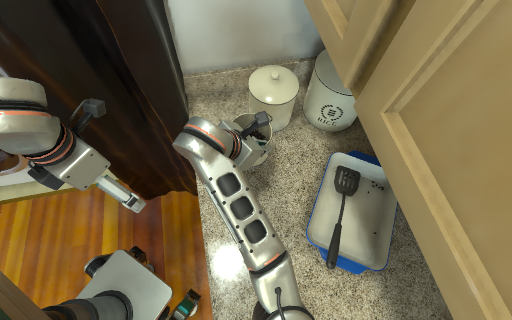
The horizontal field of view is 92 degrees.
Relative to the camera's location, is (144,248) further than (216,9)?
Yes

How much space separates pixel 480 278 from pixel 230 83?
828 mm

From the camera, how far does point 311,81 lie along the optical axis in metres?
0.787

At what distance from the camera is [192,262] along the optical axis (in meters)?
1.523

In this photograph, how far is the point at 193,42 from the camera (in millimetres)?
743

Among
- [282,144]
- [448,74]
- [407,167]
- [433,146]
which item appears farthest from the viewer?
[282,144]

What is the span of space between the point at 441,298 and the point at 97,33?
3.737 feet

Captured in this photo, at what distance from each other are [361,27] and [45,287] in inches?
77.91

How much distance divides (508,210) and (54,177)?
1.747ft

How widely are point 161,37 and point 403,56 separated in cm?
54.6

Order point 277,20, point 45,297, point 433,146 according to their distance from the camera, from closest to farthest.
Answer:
1. point 433,146
2. point 277,20
3. point 45,297

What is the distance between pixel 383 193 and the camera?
30.52 inches

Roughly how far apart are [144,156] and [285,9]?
0.879 meters

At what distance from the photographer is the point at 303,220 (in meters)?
0.739

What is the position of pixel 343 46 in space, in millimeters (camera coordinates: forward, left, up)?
(370, -130, 168)

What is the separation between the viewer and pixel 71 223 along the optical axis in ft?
5.262

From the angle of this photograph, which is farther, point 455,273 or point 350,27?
point 350,27

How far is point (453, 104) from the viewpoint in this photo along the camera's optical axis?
0.229 m

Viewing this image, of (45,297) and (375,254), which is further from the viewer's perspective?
(45,297)

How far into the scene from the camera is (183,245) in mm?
1564

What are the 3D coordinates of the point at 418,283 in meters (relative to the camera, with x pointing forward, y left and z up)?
(0.674, -0.439, -0.333)

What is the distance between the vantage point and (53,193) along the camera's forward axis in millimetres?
1684

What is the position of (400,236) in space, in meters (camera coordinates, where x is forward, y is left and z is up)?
(0.727, -0.420, -0.223)
